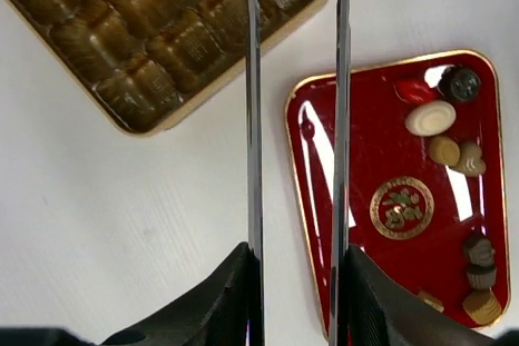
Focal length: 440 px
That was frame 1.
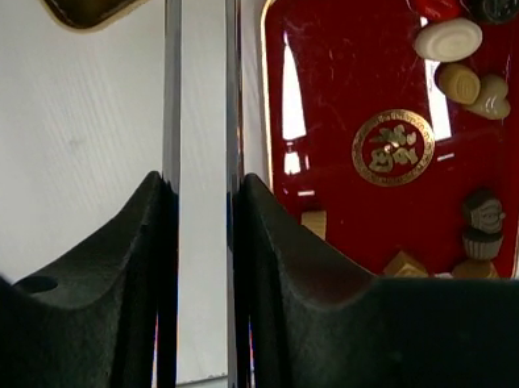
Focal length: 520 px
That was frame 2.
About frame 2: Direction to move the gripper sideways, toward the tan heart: right.
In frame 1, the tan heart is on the right.
